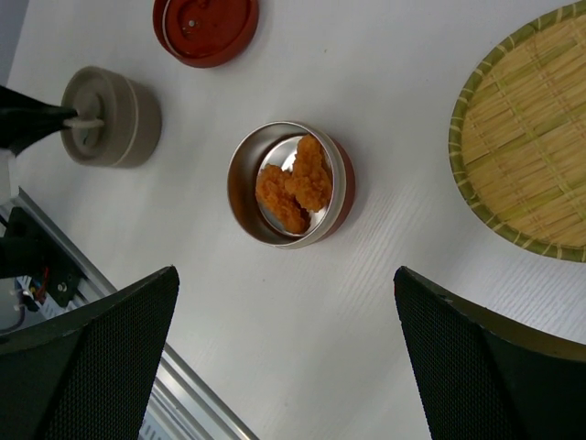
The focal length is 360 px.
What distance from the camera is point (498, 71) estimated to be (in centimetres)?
26.8

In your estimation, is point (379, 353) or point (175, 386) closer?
point (379, 353)

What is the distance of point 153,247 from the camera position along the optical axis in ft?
1.519

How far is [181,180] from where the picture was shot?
43.8 centimetres

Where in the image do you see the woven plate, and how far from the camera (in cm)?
(526, 137), 26.8 cm

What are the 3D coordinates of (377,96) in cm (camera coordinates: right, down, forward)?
(7.8, -11.6, 32.7)

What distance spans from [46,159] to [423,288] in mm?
639

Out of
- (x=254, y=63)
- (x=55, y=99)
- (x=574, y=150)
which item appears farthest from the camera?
(x=55, y=99)

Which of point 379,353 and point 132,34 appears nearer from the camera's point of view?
point 379,353

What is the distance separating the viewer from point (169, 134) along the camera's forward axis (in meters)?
0.445

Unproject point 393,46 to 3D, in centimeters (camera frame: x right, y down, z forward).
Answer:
(9.0, -15.9, 32.0)

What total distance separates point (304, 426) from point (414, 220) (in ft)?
0.790

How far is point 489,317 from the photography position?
3.63 inches

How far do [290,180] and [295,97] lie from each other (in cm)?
9.7

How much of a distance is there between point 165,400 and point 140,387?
0.407m

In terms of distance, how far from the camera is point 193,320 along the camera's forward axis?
0.435 m

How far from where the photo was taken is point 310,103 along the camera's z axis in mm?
357

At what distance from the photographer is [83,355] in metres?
0.080
